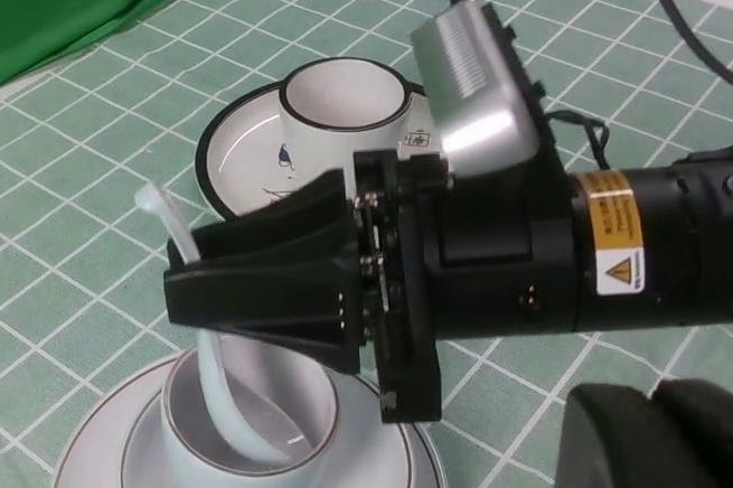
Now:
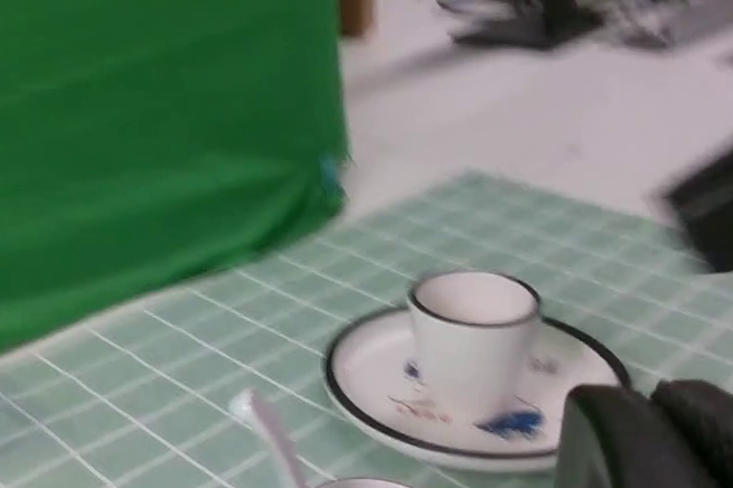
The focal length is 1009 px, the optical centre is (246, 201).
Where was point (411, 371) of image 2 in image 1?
[284, 156]
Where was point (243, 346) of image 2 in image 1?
[112, 138]
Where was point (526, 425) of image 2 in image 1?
hidden
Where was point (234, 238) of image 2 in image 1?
[94, 11]
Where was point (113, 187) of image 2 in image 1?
out of view
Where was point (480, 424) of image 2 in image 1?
hidden
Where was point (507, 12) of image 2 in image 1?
out of view
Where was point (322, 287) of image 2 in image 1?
[191, 58]
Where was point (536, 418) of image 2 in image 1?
hidden
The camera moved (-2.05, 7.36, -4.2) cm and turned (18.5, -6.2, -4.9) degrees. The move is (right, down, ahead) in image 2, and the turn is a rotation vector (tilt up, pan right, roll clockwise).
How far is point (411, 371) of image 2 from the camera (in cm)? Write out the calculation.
Match in image 1: (284, 156)
Lens distortion: small
With the camera's turn undone = (284, 156) rotated by (-18.5, 6.2, 4.9) degrees = (388, 499)
Parallax in y = 499 - 371 = 128 px
Pixels from centre = 499 - 201 = 298 px
Depth = (focal length · move down - pixels from centre · move ahead) / parallax = (1009 · 7.36 - 298 · (-4.2)) / 128 = (7426.24 - (-1251.6)) / 128 = 8677.84 / 128 = 67.8 cm
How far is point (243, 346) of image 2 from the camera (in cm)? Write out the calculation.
Match in image 1: (112, 138)
Lens distortion: small
With the camera's turn undone = (112, 138) rotated by (-18.5, 6.2, 4.9) degrees = (212, 462)
Parallax in y = 462 - 346 = 116 px
Pixels from centre = 462 - 201 = 261 px
Depth = (focal length · move down - pixels from centre · move ahead) / parallax = (1009 · 7.36 - 261 · (-4.2)) / 116 = (7426.24 - (-1096.2)) / 116 = 8522.44 / 116 = 73.5 cm
